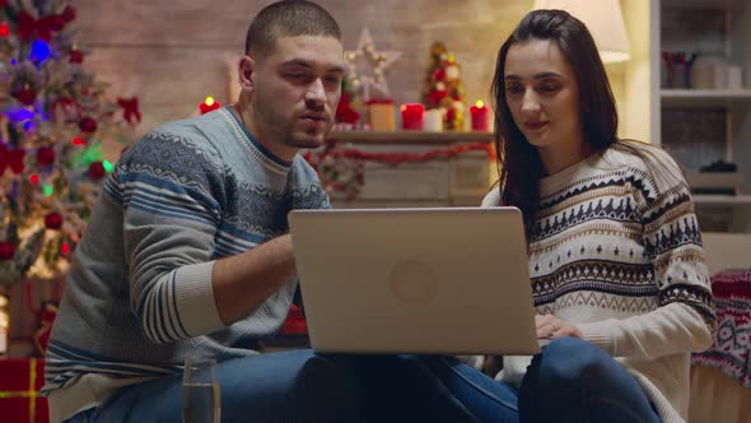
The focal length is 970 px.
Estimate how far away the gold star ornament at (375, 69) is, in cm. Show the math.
Endpoints: (367, 27), (367, 102)
Physical size ≈ 36.7 cm
Apparent size = 102 - 27 = 75 px
Depth = focal length × physical size / apparent size = 970 × 36.7 / 75 = 474.7 cm
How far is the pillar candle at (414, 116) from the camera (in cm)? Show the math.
Endpoints: (412, 103), (412, 130)
Physical size ≈ 12.6 cm
Apparent size = 130 - 103 = 27 px
Depth = focal length × physical size / apparent size = 970 × 12.6 / 27 = 452.7 cm
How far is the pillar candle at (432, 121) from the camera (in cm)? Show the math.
Endpoints: (434, 108), (434, 132)
Physical size ≈ 11.1 cm
Apparent size = 132 - 108 = 24 px
Depth = focal length × physical size / apparent size = 970 × 11.1 / 24 = 448.6 cm
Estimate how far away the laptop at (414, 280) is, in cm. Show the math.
Endpoints: (297, 277), (530, 277)
Physical size ≈ 31.1 cm
Apparent size = 530 - 297 = 233 px
Depth = focal length × physical size / apparent size = 970 × 31.1 / 233 = 129.5 cm
